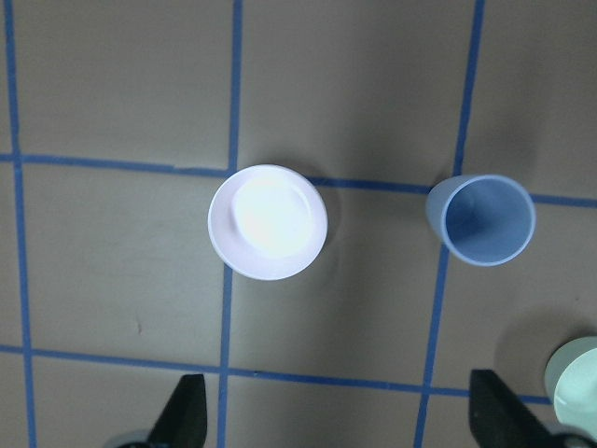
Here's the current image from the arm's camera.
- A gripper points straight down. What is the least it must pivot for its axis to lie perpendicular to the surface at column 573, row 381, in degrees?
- 7 deg
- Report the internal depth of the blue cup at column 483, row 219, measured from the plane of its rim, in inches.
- 3.4 in
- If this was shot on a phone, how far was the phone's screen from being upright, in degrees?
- 76 deg
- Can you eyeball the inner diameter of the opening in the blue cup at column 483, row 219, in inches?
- 3.0 in
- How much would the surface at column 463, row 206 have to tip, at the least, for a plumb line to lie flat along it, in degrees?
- 88 deg
